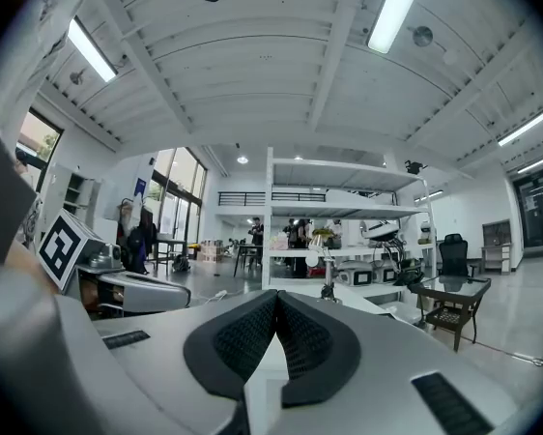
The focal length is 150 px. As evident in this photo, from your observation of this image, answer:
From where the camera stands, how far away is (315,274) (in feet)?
6.452

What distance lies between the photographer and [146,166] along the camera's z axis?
2911 millimetres

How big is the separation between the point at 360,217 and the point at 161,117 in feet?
10.642

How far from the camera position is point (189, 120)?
1.836m

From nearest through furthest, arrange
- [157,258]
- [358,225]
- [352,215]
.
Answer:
[352,215] → [157,258] → [358,225]

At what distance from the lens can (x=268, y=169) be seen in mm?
1244

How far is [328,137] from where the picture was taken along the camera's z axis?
6.286 ft

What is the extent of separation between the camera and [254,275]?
126.72 inches

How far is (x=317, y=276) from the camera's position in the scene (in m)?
1.948

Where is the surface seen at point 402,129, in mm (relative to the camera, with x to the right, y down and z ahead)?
(2113, -1445, 1625)

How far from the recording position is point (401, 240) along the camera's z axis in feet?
3.692

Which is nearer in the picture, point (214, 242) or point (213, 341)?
point (213, 341)

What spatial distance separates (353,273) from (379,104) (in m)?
2.151

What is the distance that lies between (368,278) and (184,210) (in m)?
5.922

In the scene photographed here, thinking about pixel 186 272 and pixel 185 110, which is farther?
pixel 186 272

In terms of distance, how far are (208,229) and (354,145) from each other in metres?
5.983

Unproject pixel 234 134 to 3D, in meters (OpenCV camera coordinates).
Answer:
(-0.563, -1.230, 1.968)

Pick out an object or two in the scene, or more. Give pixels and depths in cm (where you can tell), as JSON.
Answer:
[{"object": "black office chair", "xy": [452, 256]}, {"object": "long white ceiling light strip", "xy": [394, 9]}, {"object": "white two-level shelving rack", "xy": [341, 177], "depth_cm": 150.0}, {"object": "dark glass-topped side table", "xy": [452, 303]}]
